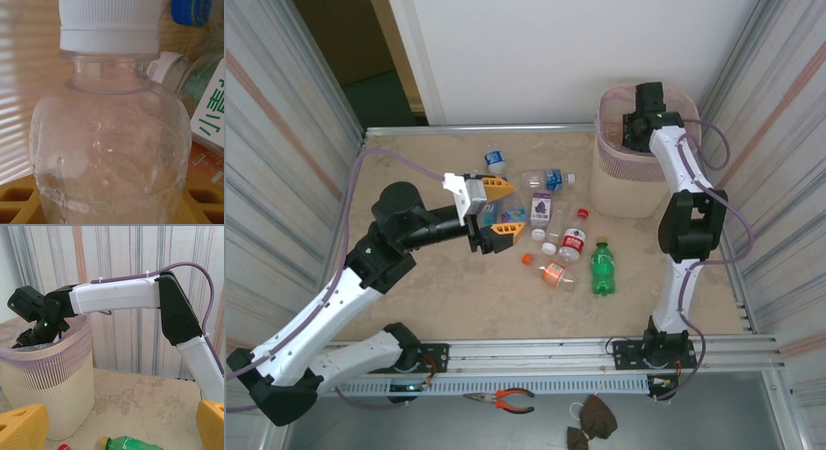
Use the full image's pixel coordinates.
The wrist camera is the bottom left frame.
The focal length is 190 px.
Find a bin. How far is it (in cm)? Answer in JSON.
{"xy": [38, 386], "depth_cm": 42.1}
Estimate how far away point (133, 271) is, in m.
0.680
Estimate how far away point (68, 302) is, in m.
0.387
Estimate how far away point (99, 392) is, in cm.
69.6
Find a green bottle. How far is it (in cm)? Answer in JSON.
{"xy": [133, 448], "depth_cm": 44.0}
